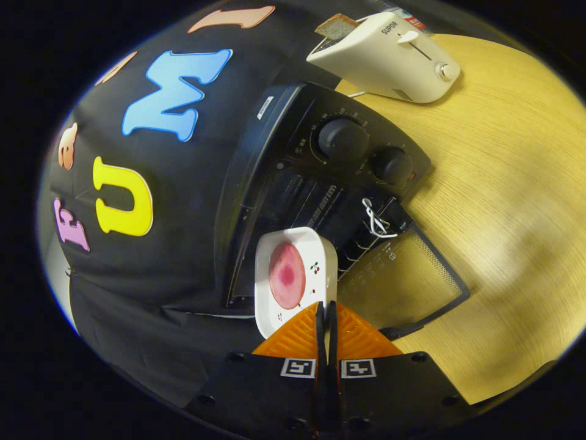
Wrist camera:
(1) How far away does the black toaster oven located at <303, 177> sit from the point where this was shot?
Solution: The black toaster oven located at <303, 177> sits about 6.2 inches away.
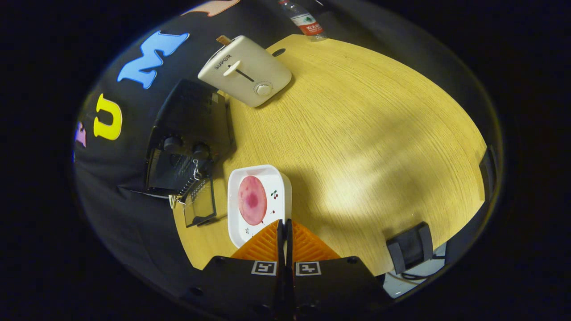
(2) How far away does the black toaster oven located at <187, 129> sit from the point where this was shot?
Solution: The black toaster oven located at <187, 129> sits about 8.4 inches away.
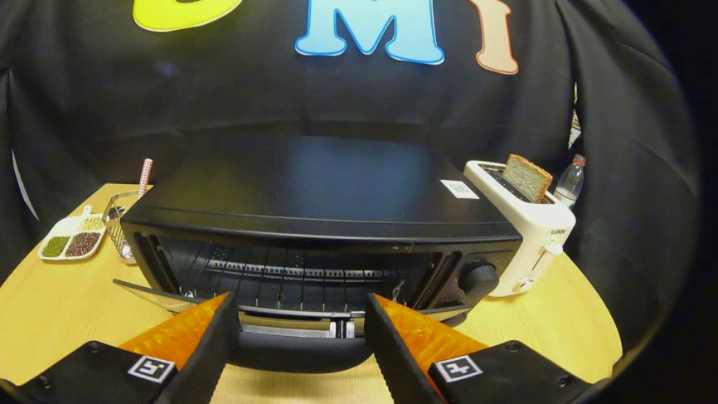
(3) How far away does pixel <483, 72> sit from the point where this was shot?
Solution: Pixel <483, 72> sits about 22.6 inches away.
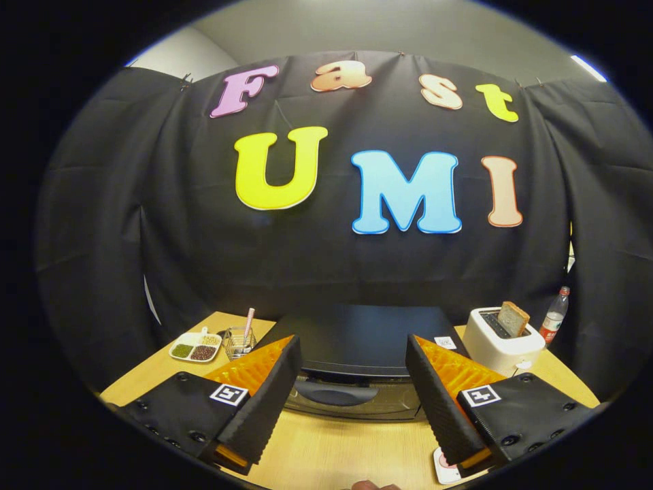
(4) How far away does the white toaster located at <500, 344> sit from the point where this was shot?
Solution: The white toaster located at <500, 344> sits about 9.8 inches away.
